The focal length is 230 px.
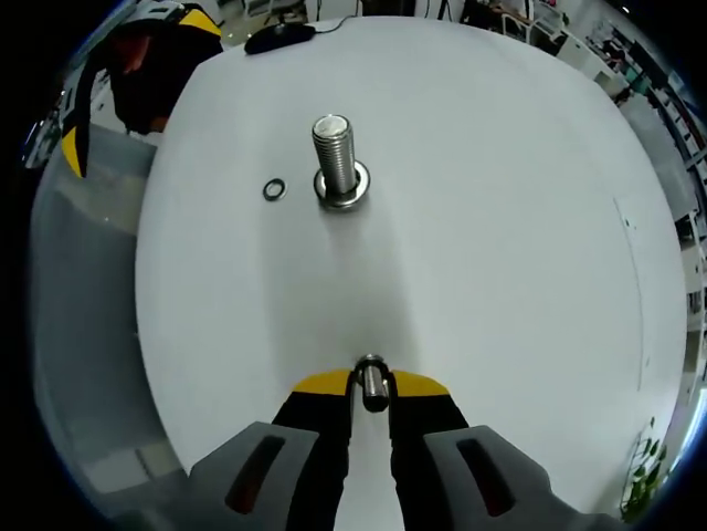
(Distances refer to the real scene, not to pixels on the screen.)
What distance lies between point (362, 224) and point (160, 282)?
0.590 feet

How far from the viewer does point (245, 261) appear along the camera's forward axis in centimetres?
14.9

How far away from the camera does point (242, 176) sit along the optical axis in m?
0.16

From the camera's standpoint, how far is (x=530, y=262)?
14.4 cm

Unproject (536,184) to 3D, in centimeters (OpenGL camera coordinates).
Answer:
(15.8, 7.8, -15.8)

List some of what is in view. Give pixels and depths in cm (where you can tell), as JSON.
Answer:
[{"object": "small bolt", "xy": [371, 382]}, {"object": "small washer", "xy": [273, 190], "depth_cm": 15.9}, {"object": "large bolt", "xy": [335, 156], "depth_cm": 10.3}]

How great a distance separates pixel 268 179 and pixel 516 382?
23.8 centimetres

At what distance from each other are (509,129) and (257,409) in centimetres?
32.7

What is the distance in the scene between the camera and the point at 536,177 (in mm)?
159

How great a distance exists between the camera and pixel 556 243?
0.15 meters

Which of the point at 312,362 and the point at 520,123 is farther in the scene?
the point at 520,123

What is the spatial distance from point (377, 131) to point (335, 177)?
0.08m

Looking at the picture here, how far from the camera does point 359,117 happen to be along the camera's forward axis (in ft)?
0.56

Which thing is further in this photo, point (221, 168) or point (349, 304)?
point (221, 168)

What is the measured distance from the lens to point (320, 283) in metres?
0.14

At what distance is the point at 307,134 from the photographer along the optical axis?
169 mm

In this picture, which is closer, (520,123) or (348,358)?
(348,358)

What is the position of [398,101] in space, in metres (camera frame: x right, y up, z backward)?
(0.035, 0.158, -0.176)
